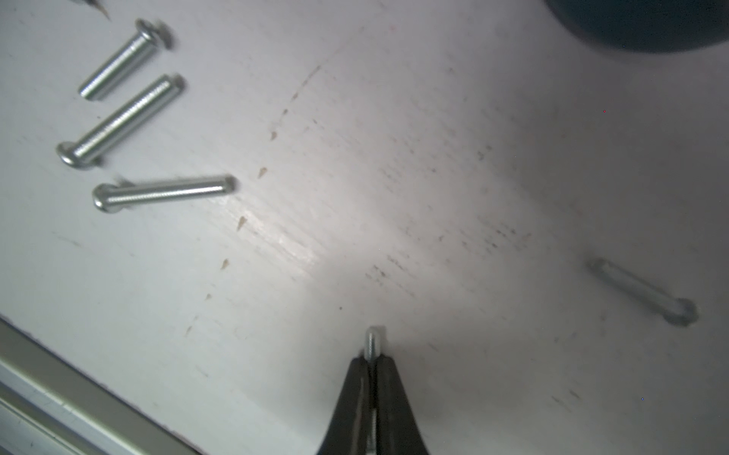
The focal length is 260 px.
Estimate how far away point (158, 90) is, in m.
0.082
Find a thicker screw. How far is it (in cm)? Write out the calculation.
Pixel: (142, 44)
Endpoints: (92, 100), (155, 27)
Size in pixels = √((155 − 92)² + (100 − 27)²) = 96 px
True size ≈ 3.2 cm
Distance from the camera = focal length × true size ÷ size in pixels = 260 × 3.2 ÷ 96 = 8.7 cm
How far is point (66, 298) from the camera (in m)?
0.098
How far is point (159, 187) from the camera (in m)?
0.087
